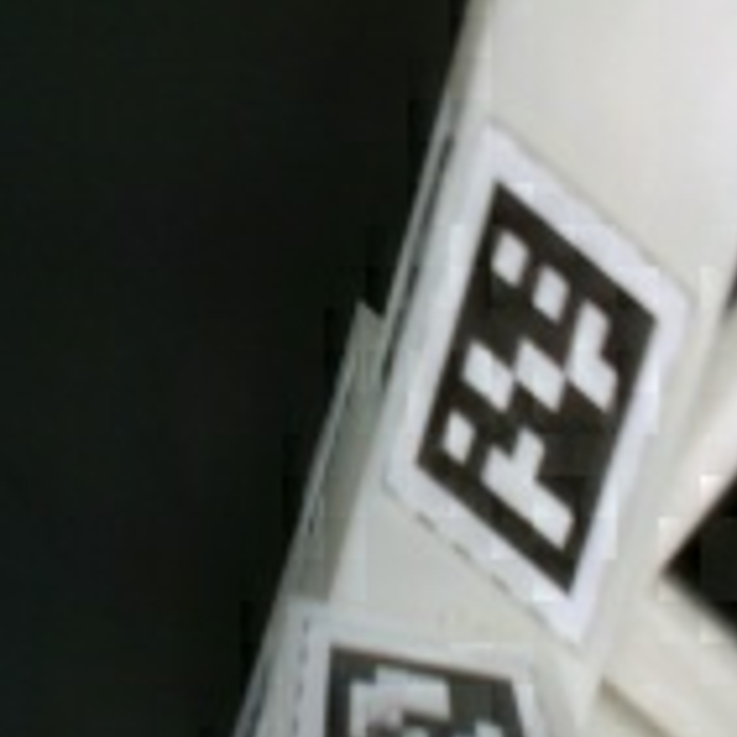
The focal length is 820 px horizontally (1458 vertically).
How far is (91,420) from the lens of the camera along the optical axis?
0.193m

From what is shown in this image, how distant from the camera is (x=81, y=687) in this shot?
200 mm

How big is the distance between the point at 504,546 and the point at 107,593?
0.430 ft

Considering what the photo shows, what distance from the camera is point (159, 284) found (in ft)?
0.622

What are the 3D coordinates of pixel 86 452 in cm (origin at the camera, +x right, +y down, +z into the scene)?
(-6.6, 1.1, 19.4)

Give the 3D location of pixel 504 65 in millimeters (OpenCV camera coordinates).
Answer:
(14, -18, 88)

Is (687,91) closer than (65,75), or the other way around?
(687,91)

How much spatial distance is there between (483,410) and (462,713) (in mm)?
20

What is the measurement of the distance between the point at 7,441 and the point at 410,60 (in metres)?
0.105

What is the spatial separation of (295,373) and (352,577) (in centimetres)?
9.9

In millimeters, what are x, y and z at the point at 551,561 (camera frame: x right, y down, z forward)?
(21, 12, 94)

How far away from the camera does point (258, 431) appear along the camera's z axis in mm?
193

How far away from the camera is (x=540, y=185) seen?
89 mm

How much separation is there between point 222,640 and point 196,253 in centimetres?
5.3

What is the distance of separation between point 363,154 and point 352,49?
0.51 inches

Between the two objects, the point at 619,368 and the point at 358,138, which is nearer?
the point at 619,368

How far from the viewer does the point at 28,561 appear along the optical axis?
0.197 meters

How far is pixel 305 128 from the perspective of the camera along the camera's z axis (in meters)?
0.186

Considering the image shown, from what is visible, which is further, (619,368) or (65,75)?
(65,75)

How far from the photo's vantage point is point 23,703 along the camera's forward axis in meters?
0.200

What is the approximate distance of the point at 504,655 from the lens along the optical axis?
0.307 feet
